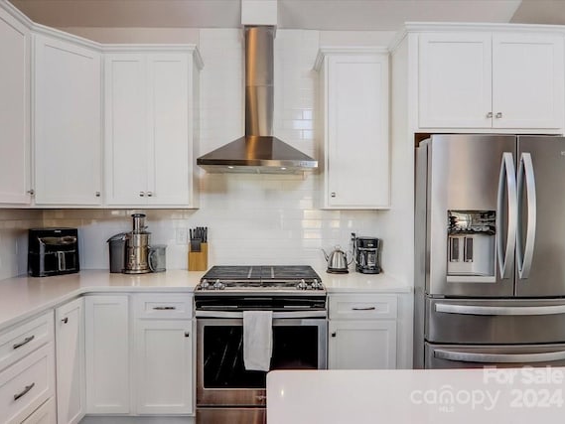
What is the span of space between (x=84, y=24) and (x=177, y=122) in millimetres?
1175

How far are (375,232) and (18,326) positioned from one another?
2.41 metres

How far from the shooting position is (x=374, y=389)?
103cm

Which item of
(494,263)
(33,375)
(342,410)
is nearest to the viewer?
(342,410)

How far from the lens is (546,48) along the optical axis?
241 centimetres

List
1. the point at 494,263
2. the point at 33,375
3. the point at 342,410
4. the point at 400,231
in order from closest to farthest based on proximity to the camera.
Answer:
the point at 342,410 < the point at 33,375 < the point at 494,263 < the point at 400,231

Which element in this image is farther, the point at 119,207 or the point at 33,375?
the point at 119,207

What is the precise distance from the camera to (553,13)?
2662mm

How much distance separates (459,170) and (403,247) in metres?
0.62

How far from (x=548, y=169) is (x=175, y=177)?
2253 millimetres

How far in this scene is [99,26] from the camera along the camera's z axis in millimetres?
2888

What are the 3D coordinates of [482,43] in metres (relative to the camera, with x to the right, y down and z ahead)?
(1.23, -1.04, 2.38)

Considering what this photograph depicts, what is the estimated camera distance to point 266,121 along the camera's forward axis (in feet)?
9.03

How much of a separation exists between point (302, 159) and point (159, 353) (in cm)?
151

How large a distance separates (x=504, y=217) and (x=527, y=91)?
0.91m

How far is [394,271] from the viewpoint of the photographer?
8.70ft

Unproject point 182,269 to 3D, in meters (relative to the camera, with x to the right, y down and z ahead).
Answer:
(-0.79, 0.45, 2.93)

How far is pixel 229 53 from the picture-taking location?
2.98m

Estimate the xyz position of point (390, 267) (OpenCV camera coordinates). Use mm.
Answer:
(773, 398, 2733)

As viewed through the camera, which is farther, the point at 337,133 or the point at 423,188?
the point at 337,133

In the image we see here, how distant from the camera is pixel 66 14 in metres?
2.77

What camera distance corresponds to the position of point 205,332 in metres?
2.26

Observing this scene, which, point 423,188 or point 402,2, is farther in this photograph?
point 402,2
